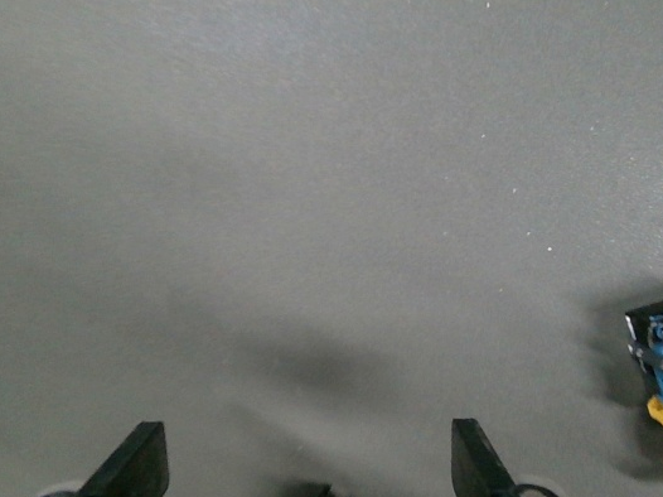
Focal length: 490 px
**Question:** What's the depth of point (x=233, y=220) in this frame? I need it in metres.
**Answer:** ~0.191m

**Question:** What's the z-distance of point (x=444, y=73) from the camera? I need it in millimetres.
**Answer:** ~178mm

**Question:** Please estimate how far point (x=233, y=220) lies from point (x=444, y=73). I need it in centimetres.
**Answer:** ~9.5cm

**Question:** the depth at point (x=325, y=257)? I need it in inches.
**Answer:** ~7.5in

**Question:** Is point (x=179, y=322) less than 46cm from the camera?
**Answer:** yep

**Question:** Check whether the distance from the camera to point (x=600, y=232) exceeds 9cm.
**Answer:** yep

